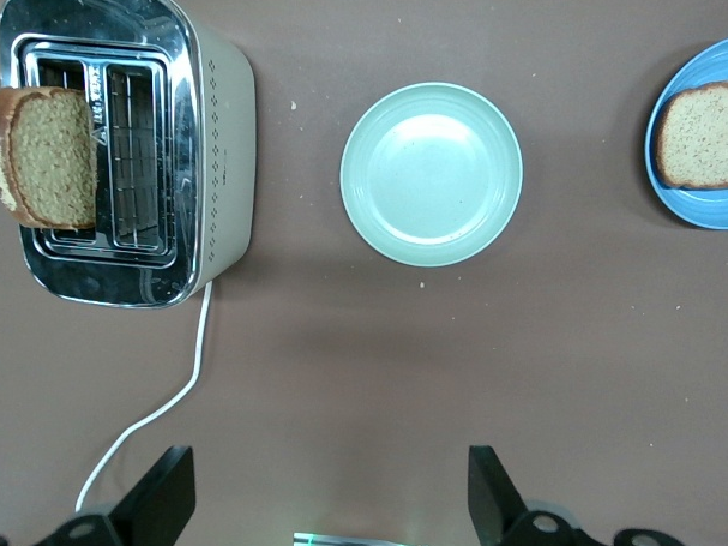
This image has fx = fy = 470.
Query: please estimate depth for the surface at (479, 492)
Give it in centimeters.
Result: Around 13.6 centimeters.
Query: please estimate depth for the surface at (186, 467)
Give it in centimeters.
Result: The surface at (186, 467) sits about 14.4 centimeters away.
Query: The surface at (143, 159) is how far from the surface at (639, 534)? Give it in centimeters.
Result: Close to 40.0 centimeters.
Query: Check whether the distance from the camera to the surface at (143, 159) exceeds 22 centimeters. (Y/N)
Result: Y.
